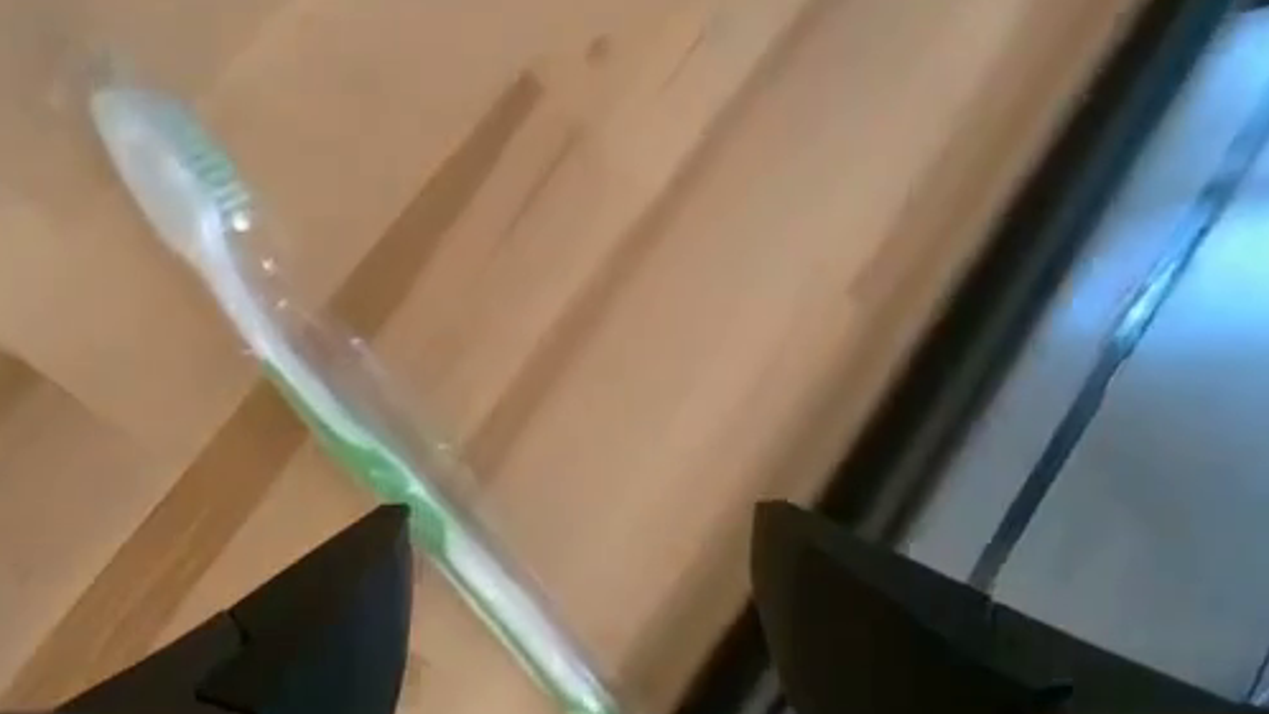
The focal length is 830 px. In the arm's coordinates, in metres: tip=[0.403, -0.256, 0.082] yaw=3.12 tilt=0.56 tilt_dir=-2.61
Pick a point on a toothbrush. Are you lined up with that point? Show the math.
Toothbrush: at (335, 442)
Going straight down, the gripper lands at: (409, 455)
Gap right in the image ≈ -0.016 m
Gap up in the image ≈ 0.004 m
Image right, in the arm's axes = (cos(yaw), sin(yaw)) = (cos(3.12), sin(3.12)) = (-1.000, 0.022)
Image up, in the arm's axes = (-sin(yaw), cos(yaw)) = (-0.022, -1.000)
Move = gap right × image right + gap up × image up = -0.016 × (-1.000, 0.022) + 0.004 × (-0.022, -1.000) = (0.016, -0.004) m
Target = tip + move = (0.403, -0.256) + (0.016, -0.004) = (0.419, -0.260) m
Distance to move = √(0.016² + (-0.004)²) = 0.016 m
Lined up (within 0.02 m)? 0.016 < 0.02, so yes
